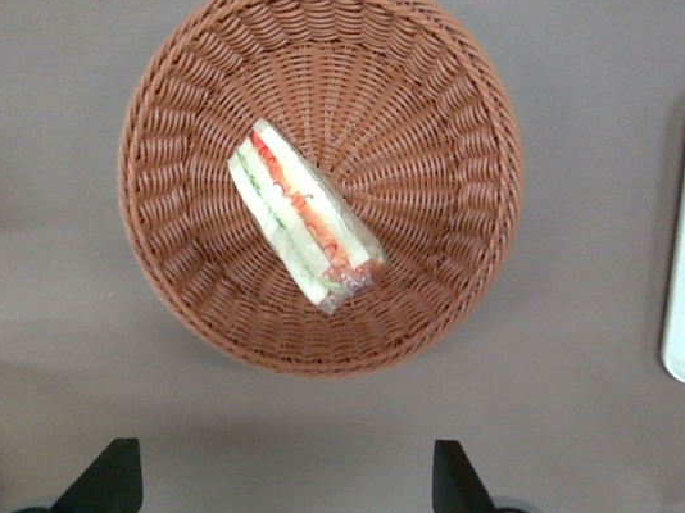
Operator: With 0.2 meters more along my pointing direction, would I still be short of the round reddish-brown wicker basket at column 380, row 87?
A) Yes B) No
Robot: A)
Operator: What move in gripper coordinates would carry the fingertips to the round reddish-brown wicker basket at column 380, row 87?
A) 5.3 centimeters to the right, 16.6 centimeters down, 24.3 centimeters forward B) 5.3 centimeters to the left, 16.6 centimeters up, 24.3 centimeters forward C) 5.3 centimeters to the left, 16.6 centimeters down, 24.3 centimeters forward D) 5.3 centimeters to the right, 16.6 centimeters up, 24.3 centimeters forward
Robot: D)
